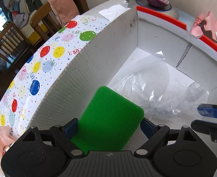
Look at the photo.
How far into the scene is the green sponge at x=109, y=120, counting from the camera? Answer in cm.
12.4 centimetres
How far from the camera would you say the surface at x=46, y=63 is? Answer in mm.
274 millimetres
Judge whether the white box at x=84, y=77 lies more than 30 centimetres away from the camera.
No
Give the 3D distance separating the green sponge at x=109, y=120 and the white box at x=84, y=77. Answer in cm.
6.5 centimetres
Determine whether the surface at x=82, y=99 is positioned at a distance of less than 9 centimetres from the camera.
No
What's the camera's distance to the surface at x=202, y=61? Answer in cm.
13.3 centimetres
